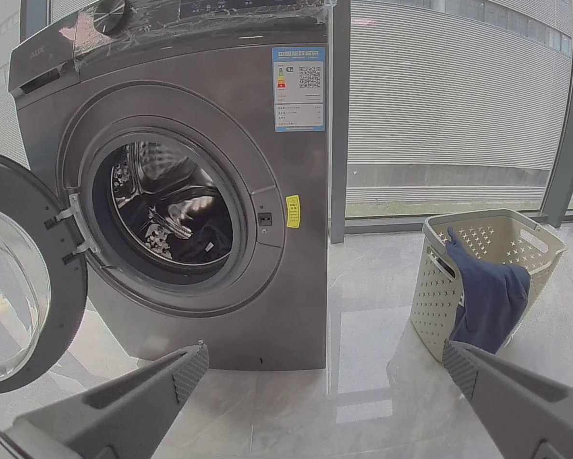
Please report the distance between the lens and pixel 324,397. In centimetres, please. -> 55.7 cm
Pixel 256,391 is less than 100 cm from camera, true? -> Yes
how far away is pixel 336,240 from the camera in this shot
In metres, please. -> 1.164 m
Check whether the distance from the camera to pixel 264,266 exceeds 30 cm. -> Yes
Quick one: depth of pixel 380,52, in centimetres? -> 87.5 cm
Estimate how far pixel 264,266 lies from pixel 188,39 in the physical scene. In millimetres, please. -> 370 mm
